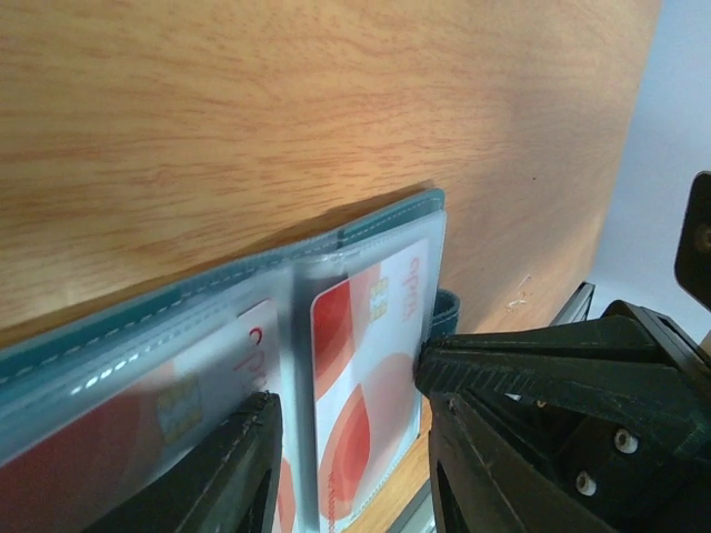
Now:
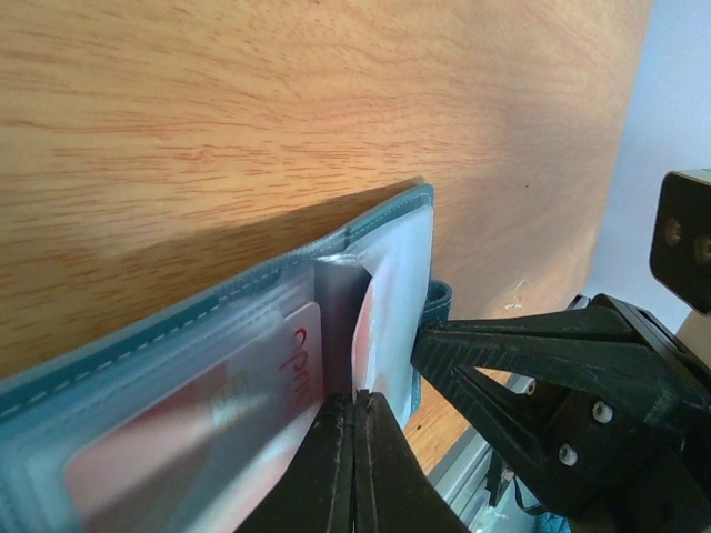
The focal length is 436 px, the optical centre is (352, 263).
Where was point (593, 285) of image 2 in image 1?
[599, 271]
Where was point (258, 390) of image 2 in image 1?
moved
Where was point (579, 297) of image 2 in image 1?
[583, 283]
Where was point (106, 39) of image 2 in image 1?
[19, 43]
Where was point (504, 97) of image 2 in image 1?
[512, 85]
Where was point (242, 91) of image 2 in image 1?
[207, 98]
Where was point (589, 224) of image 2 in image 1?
[596, 211]
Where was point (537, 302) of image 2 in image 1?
[541, 295]
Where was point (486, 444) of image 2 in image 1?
hidden
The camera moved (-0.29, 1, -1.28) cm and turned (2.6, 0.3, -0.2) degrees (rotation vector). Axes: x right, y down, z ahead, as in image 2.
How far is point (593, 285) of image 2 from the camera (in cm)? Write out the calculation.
In image 1: (599, 271)
Lens distortion: small
Without the rotation = (599, 271) rotated by (-2.6, -0.3, 0.2) degrees = (596, 292)
Parallax in y = 292 - 285 = 7 px, too small to triangulate
Depth by eye ≈ 64.7 cm
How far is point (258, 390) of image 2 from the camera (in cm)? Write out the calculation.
In image 1: it moved, so can't triangulate
Depth by eye ≈ 10.0 cm
